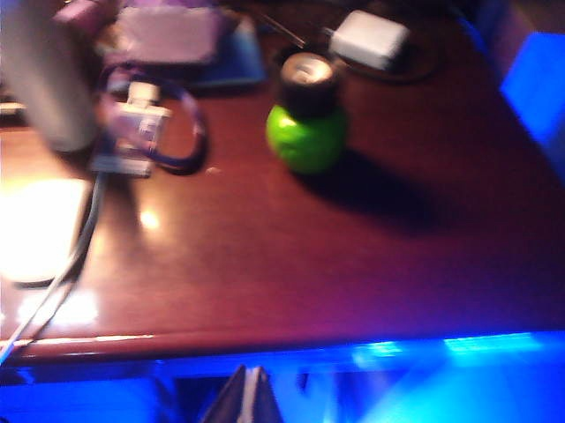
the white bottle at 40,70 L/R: left
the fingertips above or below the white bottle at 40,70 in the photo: below
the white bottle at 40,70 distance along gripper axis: 30.2 cm
